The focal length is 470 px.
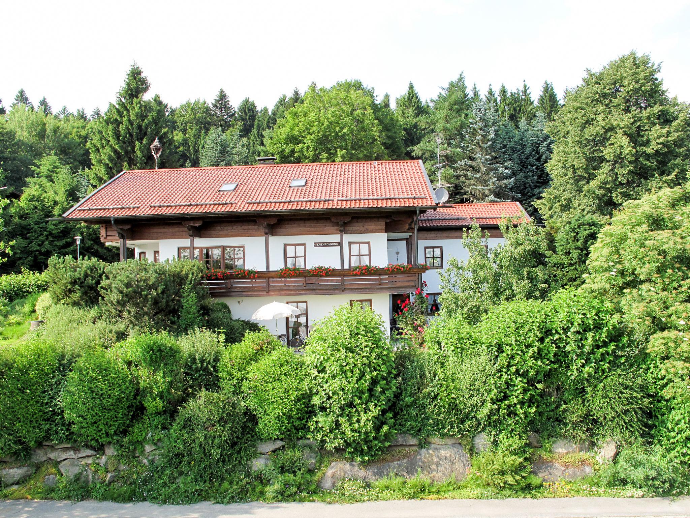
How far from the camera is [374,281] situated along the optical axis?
17281 millimetres

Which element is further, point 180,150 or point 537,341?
point 180,150

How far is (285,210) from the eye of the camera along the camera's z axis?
689 inches

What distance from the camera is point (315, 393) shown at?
10.2 m

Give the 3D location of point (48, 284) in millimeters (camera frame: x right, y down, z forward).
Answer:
(-11405, 978, 18172)

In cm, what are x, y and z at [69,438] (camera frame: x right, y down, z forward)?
(-590, 385, 1013)

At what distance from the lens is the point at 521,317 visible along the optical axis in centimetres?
1048

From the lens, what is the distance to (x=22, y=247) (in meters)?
26.9

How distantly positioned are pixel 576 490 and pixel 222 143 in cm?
4153

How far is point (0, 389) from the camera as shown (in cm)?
989

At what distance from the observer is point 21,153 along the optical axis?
42.0 meters

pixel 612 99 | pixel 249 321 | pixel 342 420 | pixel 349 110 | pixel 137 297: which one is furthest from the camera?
pixel 349 110

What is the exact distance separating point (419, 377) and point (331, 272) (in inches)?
290

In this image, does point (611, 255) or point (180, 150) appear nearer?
point (611, 255)

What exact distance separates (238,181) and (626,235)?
1571 centimetres

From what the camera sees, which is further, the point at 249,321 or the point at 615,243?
the point at 249,321

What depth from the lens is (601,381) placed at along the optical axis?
33.7ft

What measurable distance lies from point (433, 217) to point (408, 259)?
2.59m

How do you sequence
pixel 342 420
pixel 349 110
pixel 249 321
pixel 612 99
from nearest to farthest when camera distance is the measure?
pixel 342 420 → pixel 249 321 → pixel 612 99 → pixel 349 110

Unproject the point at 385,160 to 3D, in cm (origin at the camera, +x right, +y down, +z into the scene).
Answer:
(331, -807, 3856)

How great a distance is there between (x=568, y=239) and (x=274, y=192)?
11.2m

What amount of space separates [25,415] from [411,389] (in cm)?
825

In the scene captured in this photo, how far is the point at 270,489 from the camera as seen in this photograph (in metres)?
9.67
